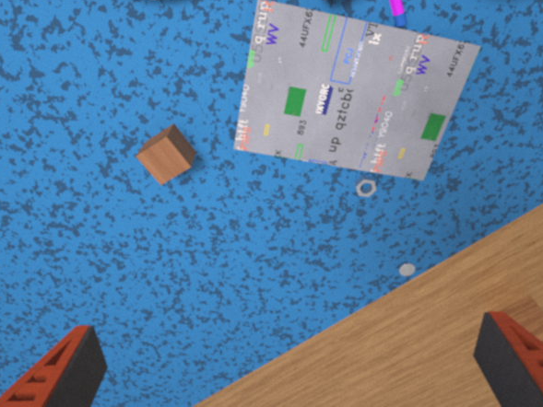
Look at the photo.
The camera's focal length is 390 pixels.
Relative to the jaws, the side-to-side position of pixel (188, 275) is 0.105 m to the left.
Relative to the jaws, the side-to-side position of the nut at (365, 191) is 0.095 m to the right.
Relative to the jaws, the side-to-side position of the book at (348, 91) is 0.065 m to the right.
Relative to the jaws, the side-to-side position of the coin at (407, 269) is 0.158 m to the right.
